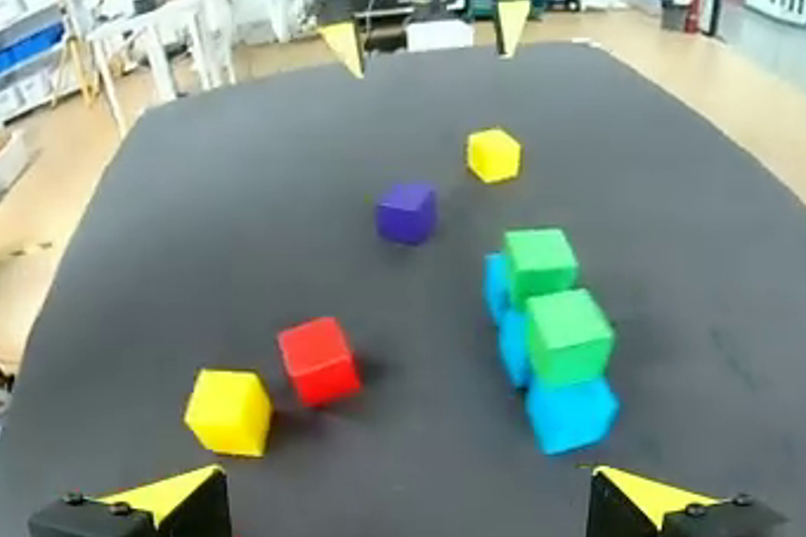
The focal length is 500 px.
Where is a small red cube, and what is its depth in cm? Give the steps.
Position in the image: (313, 351)
Edge pixels: (307, 325), (331, 399)
Apparent size = √((331 - 307)² + (399 - 325)²) = 78 px
Actual size ≈ 4.0 cm
Distance from the camera = focal length × actual size / apparent size = 500 × 4.0 / 78 = 25.6 cm
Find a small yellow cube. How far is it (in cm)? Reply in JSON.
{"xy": [492, 150], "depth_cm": 37.7}
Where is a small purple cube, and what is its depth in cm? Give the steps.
Position in the image: (407, 209)
Edge pixels: (406, 183), (406, 242)
Apparent size = 242 - 183 = 59 px
Actual size ≈ 4.1 cm
Distance from the camera = focal length × actual size / apparent size = 500 × 4.1 / 59 = 34.7 cm
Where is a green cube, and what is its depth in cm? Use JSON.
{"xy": [570, 339], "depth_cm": 20.0}
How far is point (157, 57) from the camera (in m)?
2.26
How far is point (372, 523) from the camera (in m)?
0.21
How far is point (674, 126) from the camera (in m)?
0.47
